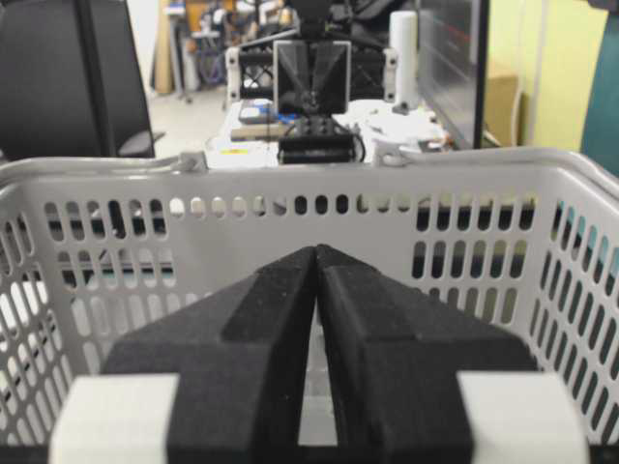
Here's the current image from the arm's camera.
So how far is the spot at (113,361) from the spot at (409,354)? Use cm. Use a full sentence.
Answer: distance from the spot at (113,361) to the spot at (409,354) is roughly 3.9 cm
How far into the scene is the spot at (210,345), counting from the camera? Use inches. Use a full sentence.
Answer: The z-distance from the camera to the spot at (210,345) is 3.3 in.
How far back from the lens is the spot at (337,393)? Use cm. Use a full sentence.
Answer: The depth of the spot at (337,393) is 12.1 cm.
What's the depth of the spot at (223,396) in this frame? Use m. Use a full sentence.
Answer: The camera sees the spot at (223,396) at a depth of 0.079 m.
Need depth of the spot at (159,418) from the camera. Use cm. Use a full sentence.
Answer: The spot at (159,418) sits 7.7 cm from the camera.
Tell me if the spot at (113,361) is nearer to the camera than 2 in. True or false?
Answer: false
